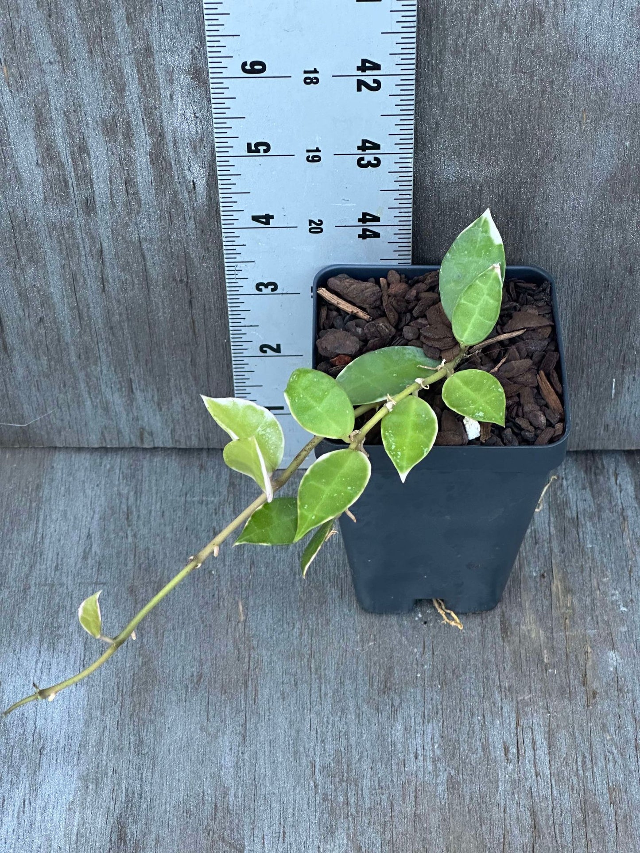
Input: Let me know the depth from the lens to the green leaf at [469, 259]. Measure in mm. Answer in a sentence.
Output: It's 276 millimetres away.
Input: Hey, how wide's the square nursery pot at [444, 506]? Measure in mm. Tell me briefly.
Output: Close to 57 millimetres.
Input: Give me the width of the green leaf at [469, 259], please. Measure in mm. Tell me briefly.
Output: 14 millimetres
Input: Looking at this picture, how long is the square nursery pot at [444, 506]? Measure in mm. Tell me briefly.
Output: Probably 90 millimetres.
